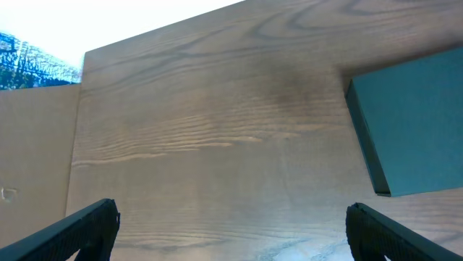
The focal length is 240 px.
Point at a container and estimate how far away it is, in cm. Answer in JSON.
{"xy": [412, 124], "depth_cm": 32.0}
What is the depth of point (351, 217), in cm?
9.3
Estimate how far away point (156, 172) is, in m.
0.532
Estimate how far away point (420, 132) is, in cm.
31.4
